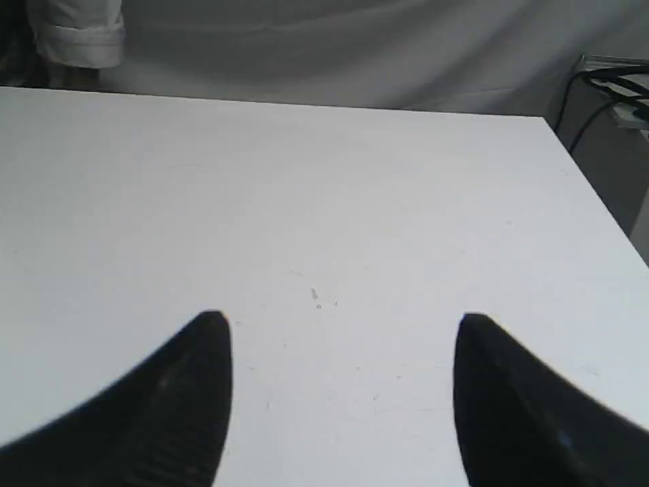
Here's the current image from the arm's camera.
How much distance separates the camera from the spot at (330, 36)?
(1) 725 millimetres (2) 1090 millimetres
(2) 1090 millimetres
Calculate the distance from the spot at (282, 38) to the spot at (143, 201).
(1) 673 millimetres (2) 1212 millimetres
(1) 673 millimetres
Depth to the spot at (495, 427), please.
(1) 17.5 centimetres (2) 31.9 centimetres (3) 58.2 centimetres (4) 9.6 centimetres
(4) 9.6 centimetres
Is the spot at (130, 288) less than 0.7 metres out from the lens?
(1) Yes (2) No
(1) Yes
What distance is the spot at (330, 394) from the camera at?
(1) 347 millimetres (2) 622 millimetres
(1) 347 millimetres
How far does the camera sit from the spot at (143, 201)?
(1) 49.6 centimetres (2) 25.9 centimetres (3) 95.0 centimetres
(1) 49.6 centimetres
